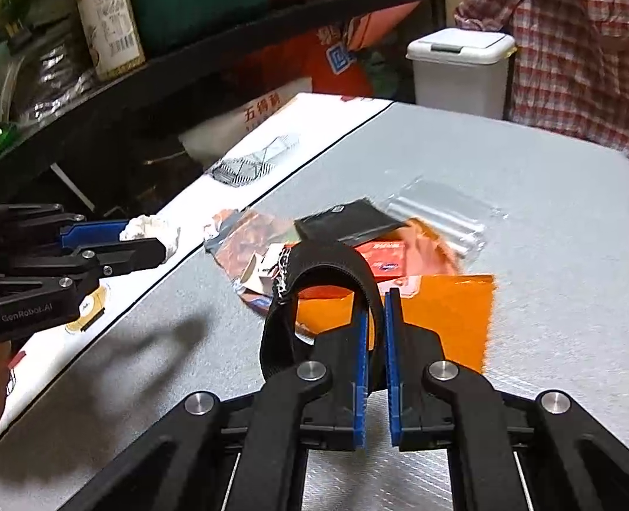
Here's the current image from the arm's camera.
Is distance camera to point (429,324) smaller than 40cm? yes
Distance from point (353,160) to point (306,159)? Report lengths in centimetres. approx. 5.7cm
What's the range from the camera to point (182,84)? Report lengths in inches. approx. 14.4in
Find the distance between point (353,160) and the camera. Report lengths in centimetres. approx. 39.2cm
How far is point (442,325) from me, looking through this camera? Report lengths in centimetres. approx. 19.9cm
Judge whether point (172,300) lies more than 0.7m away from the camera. no
